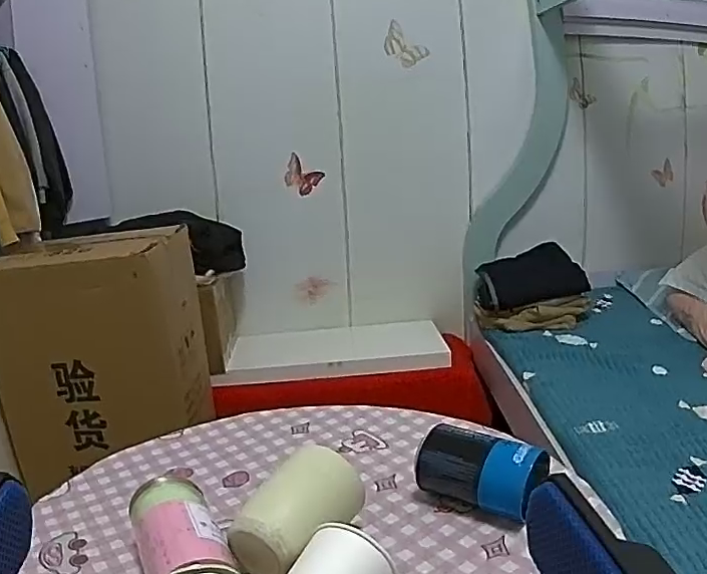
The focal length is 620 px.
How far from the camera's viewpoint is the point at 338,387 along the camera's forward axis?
5.449ft

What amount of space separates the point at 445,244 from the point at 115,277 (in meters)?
1.104

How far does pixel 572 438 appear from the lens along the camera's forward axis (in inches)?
45.62

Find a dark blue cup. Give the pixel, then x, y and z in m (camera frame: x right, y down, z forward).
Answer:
(477, 482), at (0.108, 0.163, 0.500)

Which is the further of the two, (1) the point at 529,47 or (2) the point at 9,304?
(1) the point at 529,47

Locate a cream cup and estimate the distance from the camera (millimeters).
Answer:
(297, 512), 446 millimeters

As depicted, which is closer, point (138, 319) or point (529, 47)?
point (138, 319)

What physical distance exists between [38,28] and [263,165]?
0.837m

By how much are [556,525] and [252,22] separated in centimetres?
187.0

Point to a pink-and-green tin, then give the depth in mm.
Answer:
(182, 547), 397 mm

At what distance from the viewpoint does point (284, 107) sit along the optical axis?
1.816 m

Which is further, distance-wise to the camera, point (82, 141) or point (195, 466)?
point (82, 141)

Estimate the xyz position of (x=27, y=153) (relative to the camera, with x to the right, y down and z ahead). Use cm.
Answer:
(-88.4, -37.8, 150.5)

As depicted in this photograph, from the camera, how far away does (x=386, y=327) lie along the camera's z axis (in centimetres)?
196.2

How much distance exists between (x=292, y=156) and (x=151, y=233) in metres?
0.605

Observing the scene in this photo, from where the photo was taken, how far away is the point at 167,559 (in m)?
0.386

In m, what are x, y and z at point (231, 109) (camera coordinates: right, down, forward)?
(-0.362, -0.541, 1.805)

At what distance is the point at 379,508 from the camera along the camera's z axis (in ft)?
1.785

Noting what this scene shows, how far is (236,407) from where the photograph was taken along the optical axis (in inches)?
64.51

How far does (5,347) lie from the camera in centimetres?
120.9
